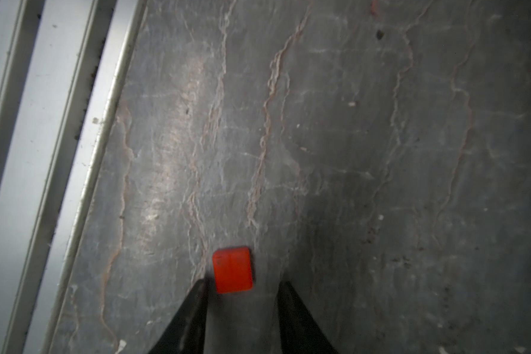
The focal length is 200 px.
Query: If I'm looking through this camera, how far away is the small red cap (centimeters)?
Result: Close to 9.1 centimeters.
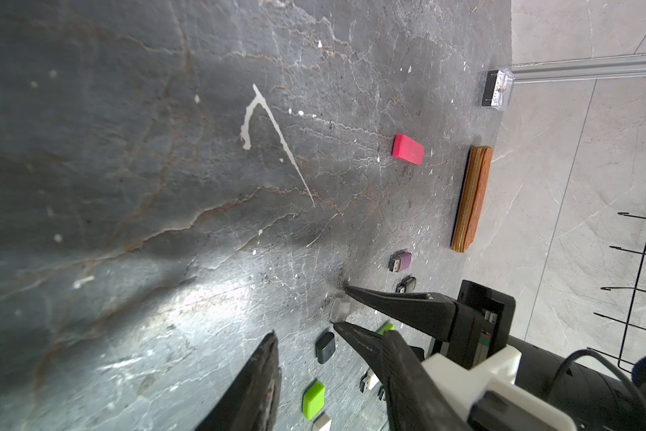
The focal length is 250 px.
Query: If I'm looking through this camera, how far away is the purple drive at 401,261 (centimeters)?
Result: Close to 26.6 centimeters.
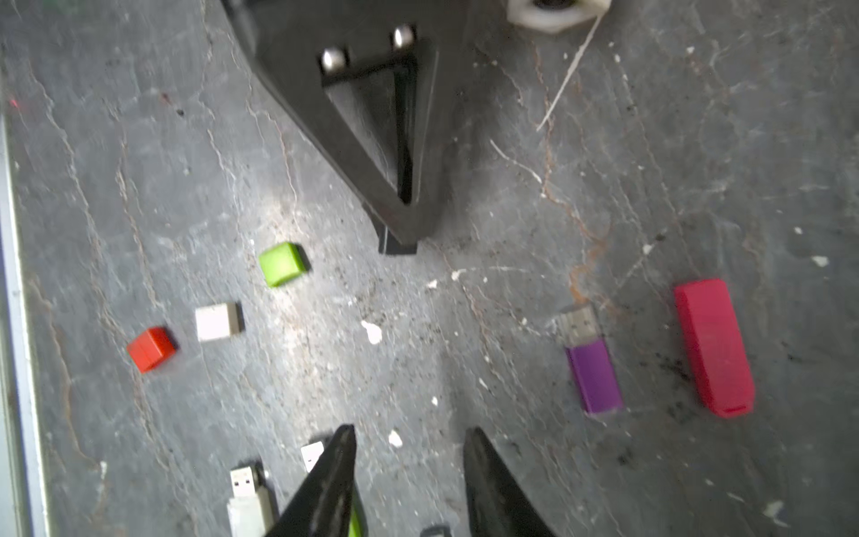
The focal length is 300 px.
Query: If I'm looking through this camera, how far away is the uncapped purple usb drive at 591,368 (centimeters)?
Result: Close to 14.2 centimeters.
